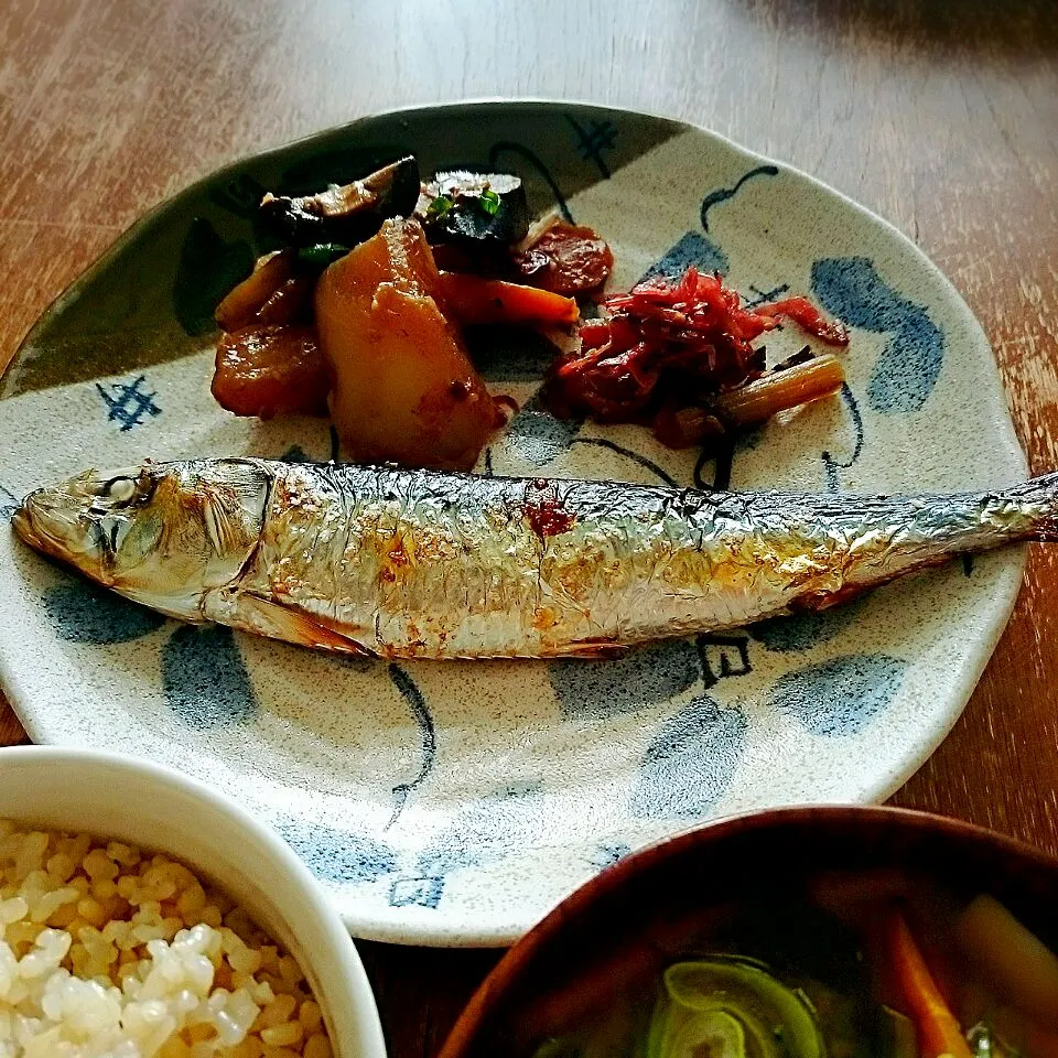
distance between the simmered vegetable at pixel (399, 358) and the red pickled vegetable at pixel (672, 352) = 5.8cm
lens-to-shiitake mushroom at pixel (344, 207) distance = 34.2cm
the point at (779, 365) distance from viewpoint = 34.9cm
